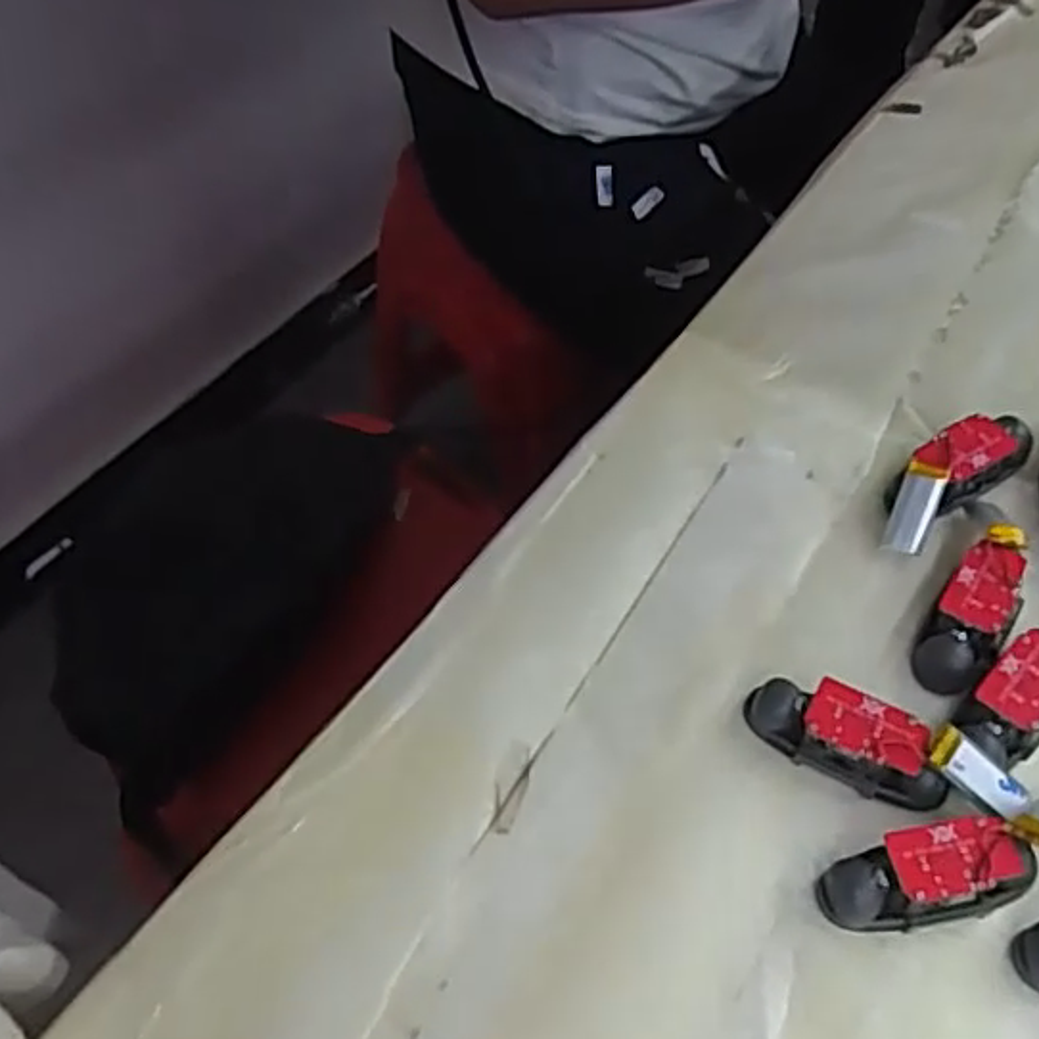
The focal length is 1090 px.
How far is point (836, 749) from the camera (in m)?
0.323
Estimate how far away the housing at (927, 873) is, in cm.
30.8
